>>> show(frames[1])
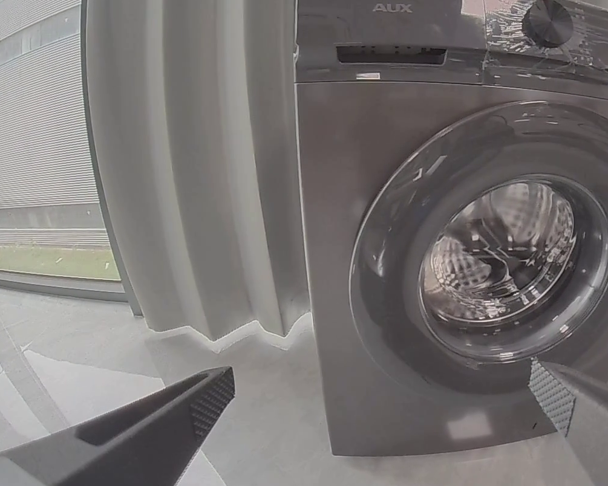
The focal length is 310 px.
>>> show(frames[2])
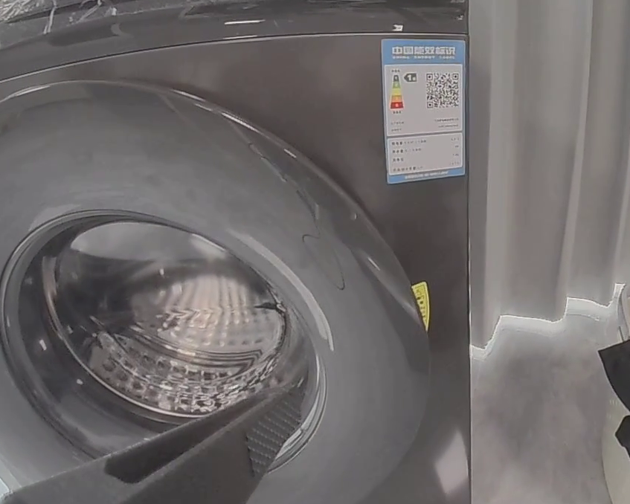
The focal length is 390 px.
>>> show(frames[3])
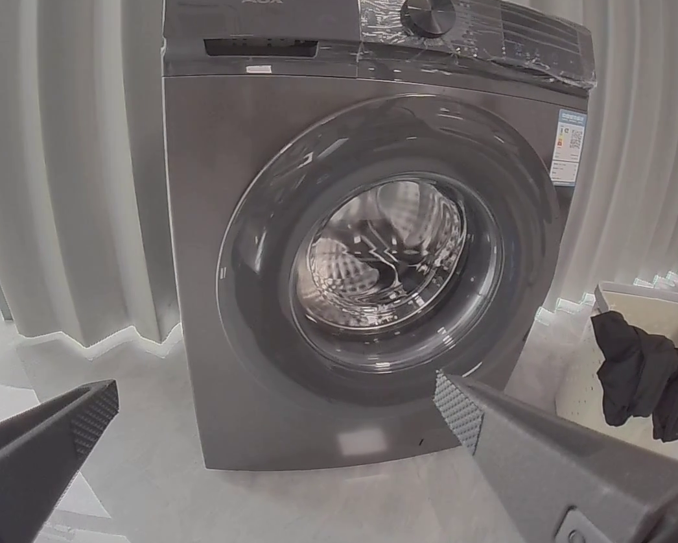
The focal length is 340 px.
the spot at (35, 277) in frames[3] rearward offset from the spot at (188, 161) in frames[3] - 397 mm.
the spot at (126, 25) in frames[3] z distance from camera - 499 mm.
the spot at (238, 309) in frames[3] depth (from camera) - 399 mm.
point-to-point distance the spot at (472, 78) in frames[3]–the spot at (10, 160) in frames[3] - 1019 mm.
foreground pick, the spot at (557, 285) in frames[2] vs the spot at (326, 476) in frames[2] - The spot at (326, 476) in frames[2].
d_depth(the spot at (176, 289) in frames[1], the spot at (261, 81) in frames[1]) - 316 mm.
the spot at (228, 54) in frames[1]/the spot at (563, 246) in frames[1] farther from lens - The spot at (228, 54) in frames[1].
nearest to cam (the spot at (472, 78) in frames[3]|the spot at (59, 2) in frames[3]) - The spot at (472, 78) in frames[3].
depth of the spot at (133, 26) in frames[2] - 243 mm.
